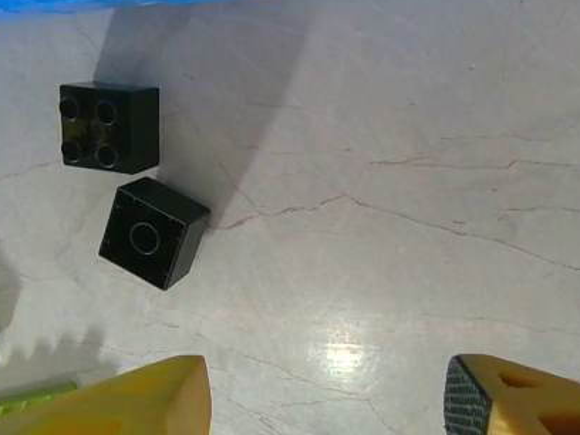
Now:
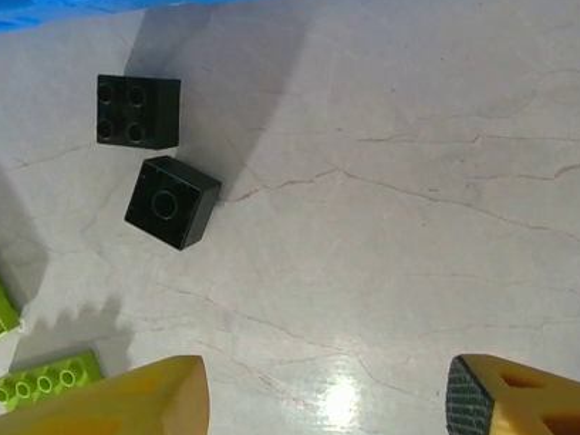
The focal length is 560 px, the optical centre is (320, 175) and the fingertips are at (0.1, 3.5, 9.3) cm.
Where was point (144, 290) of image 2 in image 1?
[128, 322]
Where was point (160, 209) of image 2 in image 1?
[139, 243]
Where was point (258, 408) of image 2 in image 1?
out of view
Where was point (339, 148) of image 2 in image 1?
[346, 171]
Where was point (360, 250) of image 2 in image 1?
[372, 288]
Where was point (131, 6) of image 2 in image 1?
[92, 7]
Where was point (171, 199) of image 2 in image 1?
[151, 232]
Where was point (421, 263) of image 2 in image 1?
[443, 304]
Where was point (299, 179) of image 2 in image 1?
[300, 206]
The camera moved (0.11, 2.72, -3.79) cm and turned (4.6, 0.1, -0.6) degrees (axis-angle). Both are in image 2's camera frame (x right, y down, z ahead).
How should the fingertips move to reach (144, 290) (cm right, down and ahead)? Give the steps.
In image 1: (128, 322)
Lens distortion: small
With the camera's turn undone = (128, 322) rotated by (-4.6, -0.1, 0.6) degrees = (120, 369)
Parallax in y = 369 - 290 = 79 px
Pixels from centre = 369 - 175 = 194 px
Depth = (focal length * move down - pixels from centre * move ahead) / parallax = (560 * 2.72 - 194 * (-3.79)) / 79 = (1523.2 - (-735.26)) / 79 = 2258.46 / 79 = 28.6 cm
Right of the camera = (x - centre x) * depth / focal length = (144 - 320) * 28.6 / 560 = -9.0 cm
Down from the camera = (y - centre y) * depth / focal length = (290 - 175) * 28.6 / 560 = 5.9 cm
Offset = (right, down, depth) - fingertips = (-9.0, 5.9, 28.6) - (0.1, 3.5, 9.3) = (-9.1, 2.4, 19.3) cm
If I closed now, would that point be between the fingertips? no
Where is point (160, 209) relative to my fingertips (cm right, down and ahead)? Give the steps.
In image 1: (139, 243)
Lens distortion: small
With the camera's turn undone = (139, 243) rotated by (-4.6, -0.1, 0.6) degrees = (135, 287)
Parallax in y = 287 - 209 = 78 px
Pixels from centre = 287 - 175 = 112 px
Depth = (focal length * move down - pixels from centre * move ahead) / parallax = (560 * 2.72 - 112 * (-3.79)) / 78 = (1523.2 - (-424.48)) / 78 = 1947.68 / 78 = 25.0 cm
Right of the camera = (x - centre x) * depth / focal length = (160 - 320) * 25.0 / 560 = -7.1 cm
Down from the camera = (y - centre y) * depth / focal length = (209 - 175) * 25.0 / 560 = 1.5 cm
Offset = (right, down, depth) - fingertips = (-7.1, 1.5, 25.0) - (0.1, 3.5, 9.3) = (-7.2, -2.0, 15.7) cm
If I closed now, would that point be between the fingertips? no
